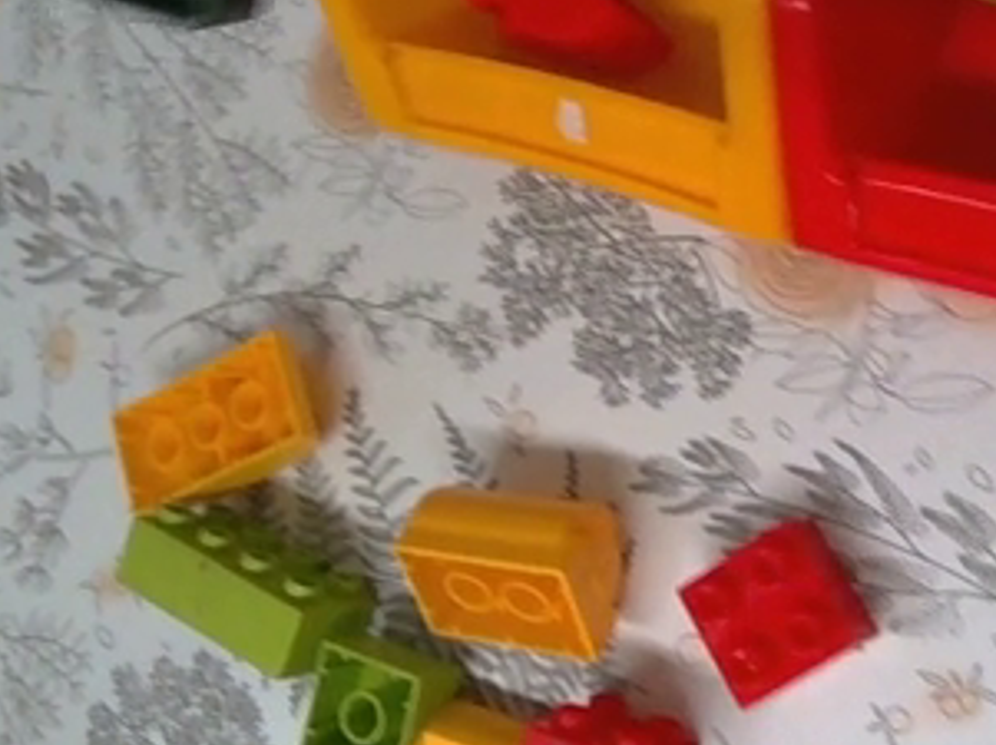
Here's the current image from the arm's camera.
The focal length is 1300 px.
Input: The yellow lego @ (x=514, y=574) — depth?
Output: 30 centimeters
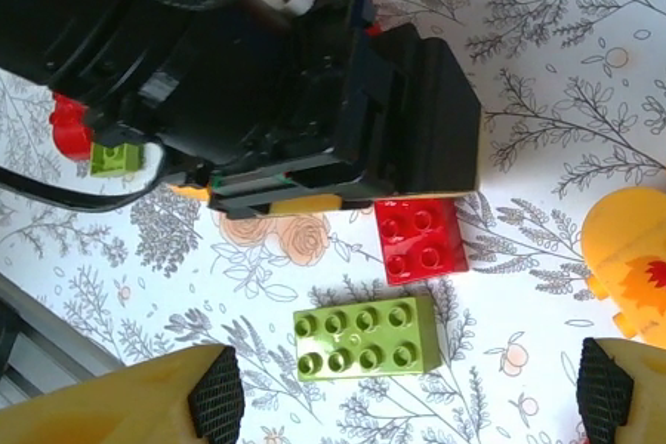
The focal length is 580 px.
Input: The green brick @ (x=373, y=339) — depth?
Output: 25 centimeters
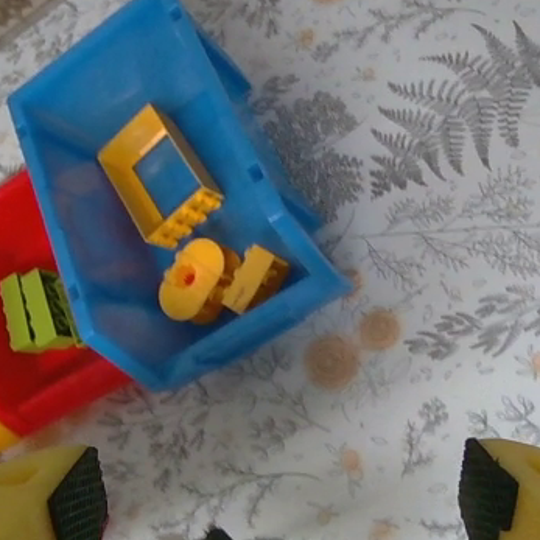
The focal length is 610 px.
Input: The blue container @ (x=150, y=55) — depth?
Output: 46 centimeters
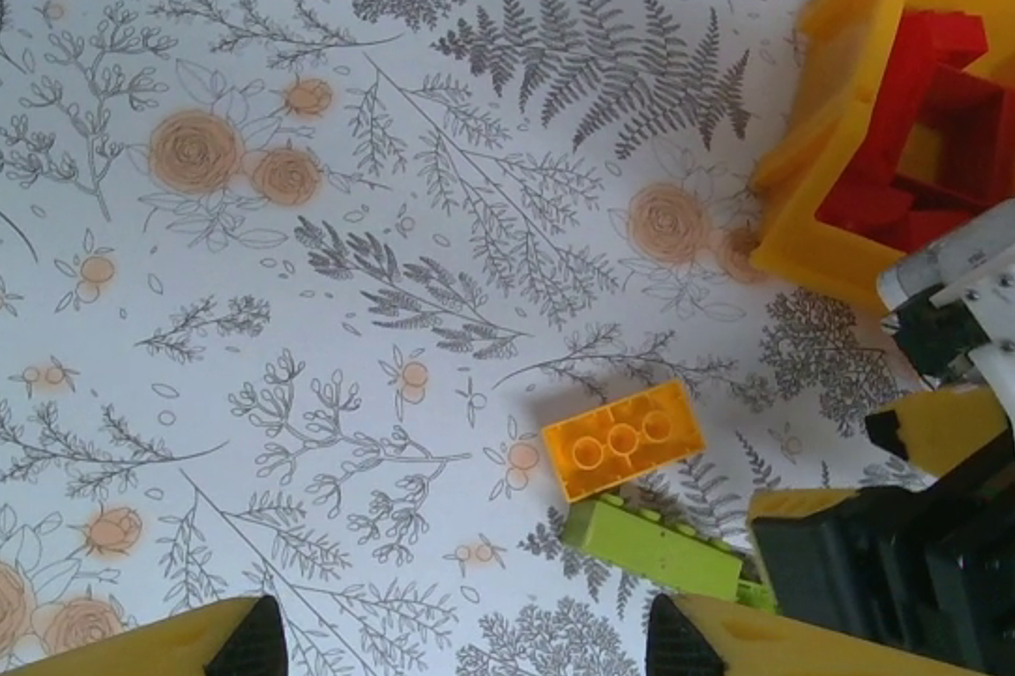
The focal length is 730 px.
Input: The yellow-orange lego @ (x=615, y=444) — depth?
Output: 30 centimeters
